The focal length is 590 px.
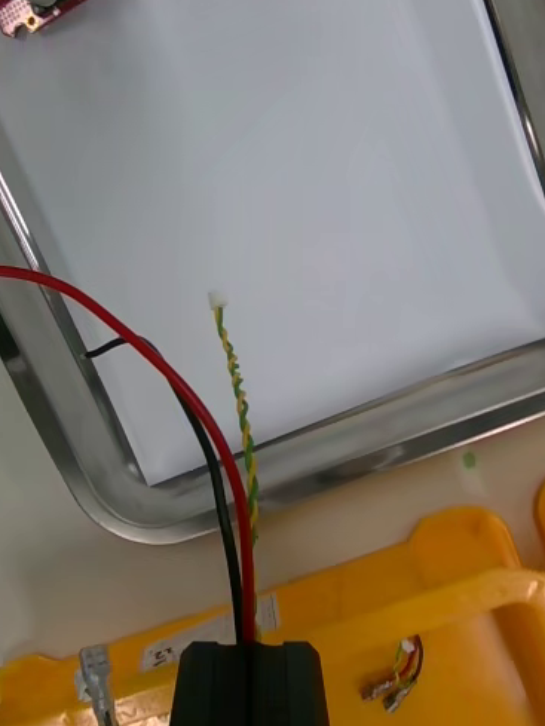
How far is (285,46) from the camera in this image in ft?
0.782

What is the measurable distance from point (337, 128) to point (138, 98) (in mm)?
84

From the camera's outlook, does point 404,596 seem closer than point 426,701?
Yes

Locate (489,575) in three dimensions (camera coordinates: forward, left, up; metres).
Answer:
(0.219, -0.081, -0.079)

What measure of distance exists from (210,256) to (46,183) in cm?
7.8

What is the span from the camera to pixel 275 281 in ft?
0.852

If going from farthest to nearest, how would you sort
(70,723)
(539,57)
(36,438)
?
(36,438)
(70,723)
(539,57)

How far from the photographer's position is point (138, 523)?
0.855 feet

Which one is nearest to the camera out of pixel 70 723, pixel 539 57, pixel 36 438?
pixel 539 57

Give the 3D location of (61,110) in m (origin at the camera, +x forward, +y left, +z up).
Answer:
(0.247, 0.090, 0.107)

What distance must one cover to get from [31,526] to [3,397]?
71mm

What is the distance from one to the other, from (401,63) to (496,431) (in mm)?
154

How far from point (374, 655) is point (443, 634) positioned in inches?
1.45

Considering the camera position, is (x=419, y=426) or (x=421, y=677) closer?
(x=419, y=426)

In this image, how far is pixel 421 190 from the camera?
0.817ft

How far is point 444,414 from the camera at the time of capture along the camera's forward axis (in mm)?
247

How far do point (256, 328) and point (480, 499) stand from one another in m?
0.136

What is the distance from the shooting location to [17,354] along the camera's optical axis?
24.3cm

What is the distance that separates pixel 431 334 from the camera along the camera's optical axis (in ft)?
0.859

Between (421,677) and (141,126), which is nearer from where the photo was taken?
(141,126)

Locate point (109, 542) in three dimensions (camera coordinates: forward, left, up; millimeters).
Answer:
(300, 85, -94)

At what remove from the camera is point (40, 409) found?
24.8cm

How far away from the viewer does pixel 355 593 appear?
250 mm
